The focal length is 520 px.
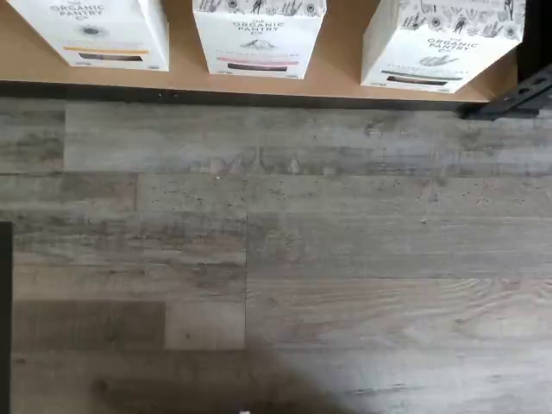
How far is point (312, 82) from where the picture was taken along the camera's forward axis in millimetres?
660

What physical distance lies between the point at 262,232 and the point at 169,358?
0.679 feet

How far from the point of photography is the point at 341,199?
0.722 m

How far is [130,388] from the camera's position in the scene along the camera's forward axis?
68.6cm

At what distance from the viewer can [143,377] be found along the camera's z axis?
68.8 cm

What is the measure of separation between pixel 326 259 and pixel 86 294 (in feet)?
1.061

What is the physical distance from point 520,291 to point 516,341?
0.222ft

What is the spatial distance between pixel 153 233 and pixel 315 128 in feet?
0.873

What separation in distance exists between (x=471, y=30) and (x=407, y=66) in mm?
100

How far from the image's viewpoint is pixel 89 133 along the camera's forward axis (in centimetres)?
70.7

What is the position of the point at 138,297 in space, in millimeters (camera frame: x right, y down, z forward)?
(-193, 109, 695)

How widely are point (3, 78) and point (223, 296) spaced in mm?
385

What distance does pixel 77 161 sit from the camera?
70.3 cm

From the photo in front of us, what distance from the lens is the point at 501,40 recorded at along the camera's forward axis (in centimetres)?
49.0

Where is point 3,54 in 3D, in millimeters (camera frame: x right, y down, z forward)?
(-342, -197, 636)

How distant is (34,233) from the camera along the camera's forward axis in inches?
27.29

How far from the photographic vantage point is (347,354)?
2.311 feet

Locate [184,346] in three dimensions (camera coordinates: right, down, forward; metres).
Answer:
(-0.132, 0.172, 0.693)
